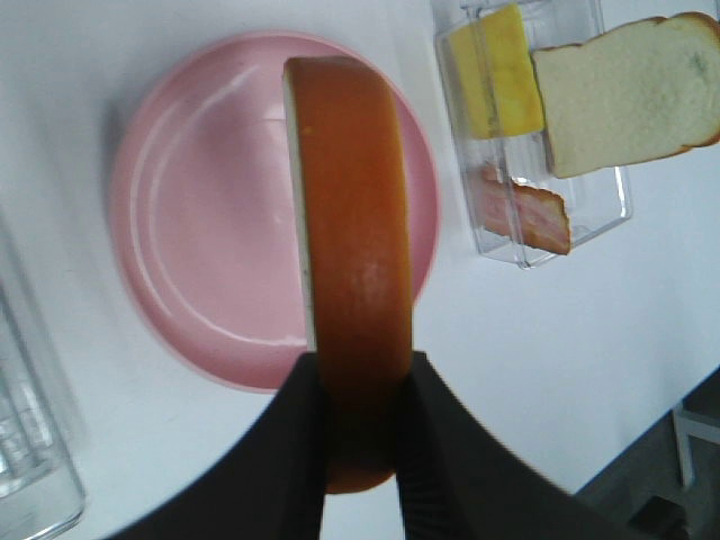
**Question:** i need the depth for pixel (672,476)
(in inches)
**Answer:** ~78.2 in

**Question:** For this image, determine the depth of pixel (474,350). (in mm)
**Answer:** ~443 mm

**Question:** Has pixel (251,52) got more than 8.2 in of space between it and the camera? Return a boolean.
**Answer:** true

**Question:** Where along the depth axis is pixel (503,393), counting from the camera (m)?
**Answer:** ~0.464 m

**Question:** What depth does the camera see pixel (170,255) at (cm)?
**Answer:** ~30.7 cm

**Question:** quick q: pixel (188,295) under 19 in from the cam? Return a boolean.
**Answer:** true

